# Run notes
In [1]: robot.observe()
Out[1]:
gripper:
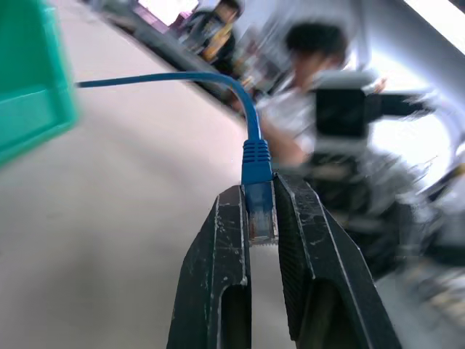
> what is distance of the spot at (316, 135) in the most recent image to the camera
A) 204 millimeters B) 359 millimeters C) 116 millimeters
A)
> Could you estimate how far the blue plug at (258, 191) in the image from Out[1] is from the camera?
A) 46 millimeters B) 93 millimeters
B)
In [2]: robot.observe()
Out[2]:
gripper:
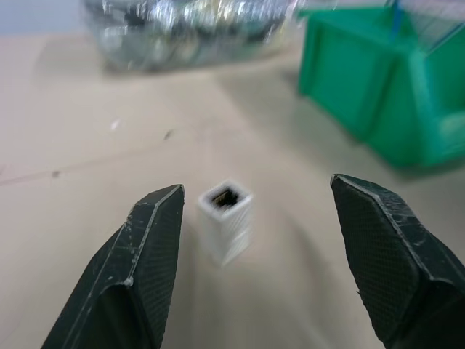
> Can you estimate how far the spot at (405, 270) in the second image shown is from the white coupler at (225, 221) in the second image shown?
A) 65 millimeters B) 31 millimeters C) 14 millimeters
A)
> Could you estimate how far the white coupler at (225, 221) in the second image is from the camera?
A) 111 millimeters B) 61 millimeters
A)
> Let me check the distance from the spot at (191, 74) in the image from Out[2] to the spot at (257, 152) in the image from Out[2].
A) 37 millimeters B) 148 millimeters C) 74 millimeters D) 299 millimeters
B)
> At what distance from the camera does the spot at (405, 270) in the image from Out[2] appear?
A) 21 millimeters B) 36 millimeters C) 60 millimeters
C)
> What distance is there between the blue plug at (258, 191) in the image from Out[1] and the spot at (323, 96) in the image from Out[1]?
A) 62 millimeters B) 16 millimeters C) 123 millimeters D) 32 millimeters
C)
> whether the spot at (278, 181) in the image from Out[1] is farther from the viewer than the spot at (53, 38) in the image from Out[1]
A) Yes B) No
B)
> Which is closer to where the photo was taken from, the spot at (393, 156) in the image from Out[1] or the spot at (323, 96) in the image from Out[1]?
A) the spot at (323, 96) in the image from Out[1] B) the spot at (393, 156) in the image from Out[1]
A)
